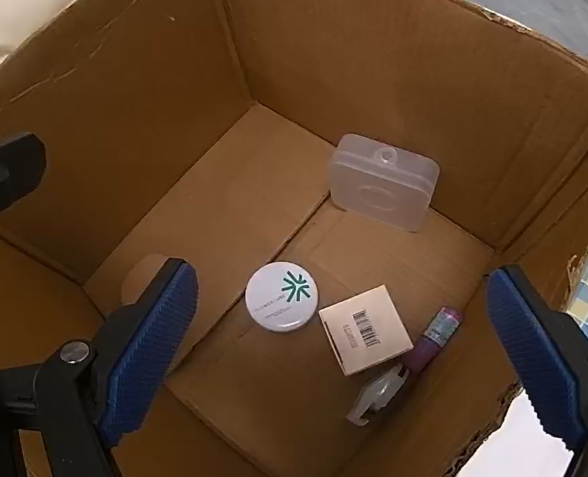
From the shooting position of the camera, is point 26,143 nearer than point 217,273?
Yes

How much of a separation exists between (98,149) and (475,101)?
272mm

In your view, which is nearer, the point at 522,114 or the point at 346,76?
the point at 522,114

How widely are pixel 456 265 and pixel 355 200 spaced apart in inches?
3.93

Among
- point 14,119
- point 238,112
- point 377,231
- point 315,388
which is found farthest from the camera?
point 238,112

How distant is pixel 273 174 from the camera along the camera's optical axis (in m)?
0.385

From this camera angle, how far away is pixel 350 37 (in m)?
0.242

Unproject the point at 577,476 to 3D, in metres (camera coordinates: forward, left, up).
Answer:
(0.048, -0.041, -0.040)

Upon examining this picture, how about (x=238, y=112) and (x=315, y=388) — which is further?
(x=238, y=112)

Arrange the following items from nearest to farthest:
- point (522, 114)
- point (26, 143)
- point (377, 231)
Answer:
point (26, 143), point (522, 114), point (377, 231)

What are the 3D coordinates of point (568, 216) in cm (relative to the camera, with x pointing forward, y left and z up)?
(16.8, -12.7, 0.5)

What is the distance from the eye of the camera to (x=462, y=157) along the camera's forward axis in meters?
0.262

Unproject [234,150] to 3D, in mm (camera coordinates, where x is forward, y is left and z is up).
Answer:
(403, 59, 84)

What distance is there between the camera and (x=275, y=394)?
1.037 ft

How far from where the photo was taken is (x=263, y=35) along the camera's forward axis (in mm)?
307

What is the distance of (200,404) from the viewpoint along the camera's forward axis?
32.0cm

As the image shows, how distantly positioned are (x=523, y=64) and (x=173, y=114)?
277 millimetres

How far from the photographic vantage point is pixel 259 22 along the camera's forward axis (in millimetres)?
293

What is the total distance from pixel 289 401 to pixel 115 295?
0.592ft

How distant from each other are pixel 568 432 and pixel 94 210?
358 mm

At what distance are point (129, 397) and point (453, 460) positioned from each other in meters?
0.092

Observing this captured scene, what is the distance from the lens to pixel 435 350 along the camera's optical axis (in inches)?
11.67

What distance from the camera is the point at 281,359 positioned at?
32.5 cm
